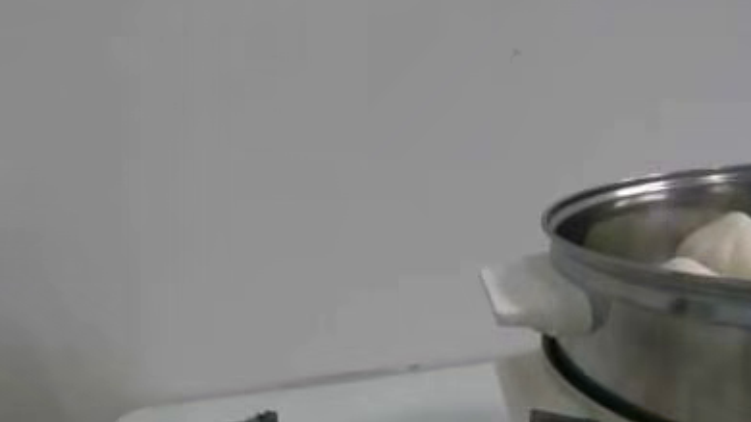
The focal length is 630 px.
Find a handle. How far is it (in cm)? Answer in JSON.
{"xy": [542, 303], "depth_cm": 30.3}
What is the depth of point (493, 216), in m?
0.67
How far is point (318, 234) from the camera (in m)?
0.66
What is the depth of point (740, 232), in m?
0.40
